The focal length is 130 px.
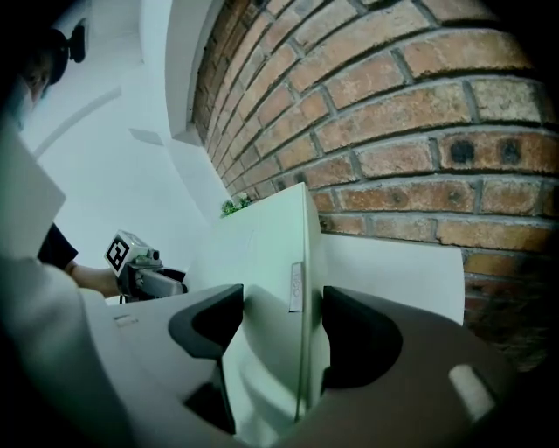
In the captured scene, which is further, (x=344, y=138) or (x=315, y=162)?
(x=315, y=162)

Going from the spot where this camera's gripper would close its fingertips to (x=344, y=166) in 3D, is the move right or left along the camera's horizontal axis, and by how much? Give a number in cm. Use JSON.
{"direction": "right", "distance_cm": 11.6}

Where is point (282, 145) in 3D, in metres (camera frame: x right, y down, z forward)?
(0.002, -0.175, 0.278)

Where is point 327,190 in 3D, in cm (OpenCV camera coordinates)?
(9.4, -6.6, 26.3)

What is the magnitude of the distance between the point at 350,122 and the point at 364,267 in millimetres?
234

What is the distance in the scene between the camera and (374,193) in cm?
19.3

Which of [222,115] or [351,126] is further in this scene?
[222,115]

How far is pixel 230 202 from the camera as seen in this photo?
1.900ft

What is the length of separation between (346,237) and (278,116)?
0.31m

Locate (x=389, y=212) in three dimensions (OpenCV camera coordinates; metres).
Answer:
(0.183, -0.017, 0.187)

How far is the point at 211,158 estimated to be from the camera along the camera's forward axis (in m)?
0.65

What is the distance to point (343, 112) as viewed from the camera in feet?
0.50

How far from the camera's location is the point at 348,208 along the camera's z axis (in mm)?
247

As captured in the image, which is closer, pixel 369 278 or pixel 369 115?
pixel 369 115

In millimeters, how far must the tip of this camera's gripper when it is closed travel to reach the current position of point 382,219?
219

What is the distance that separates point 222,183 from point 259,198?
1.271 ft

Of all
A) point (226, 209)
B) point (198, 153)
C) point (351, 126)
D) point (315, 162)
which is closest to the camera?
point (351, 126)

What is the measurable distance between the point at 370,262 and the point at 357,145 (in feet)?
0.64

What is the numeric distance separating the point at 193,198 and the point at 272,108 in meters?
0.66

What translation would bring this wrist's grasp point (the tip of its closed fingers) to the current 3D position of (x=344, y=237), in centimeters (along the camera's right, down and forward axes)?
(15.3, -1.7, 18.2)

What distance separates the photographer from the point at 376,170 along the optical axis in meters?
0.17

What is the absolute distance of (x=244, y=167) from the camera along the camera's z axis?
1.488 feet

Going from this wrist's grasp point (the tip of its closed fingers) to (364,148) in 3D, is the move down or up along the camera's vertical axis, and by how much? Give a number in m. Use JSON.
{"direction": "up", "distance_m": 0.164}

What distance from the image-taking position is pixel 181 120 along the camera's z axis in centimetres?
47.0

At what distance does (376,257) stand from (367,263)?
2.0 centimetres

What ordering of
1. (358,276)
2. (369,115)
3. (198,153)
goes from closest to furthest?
1. (369,115)
2. (358,276)
3. (198,153)

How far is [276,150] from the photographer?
298 mm
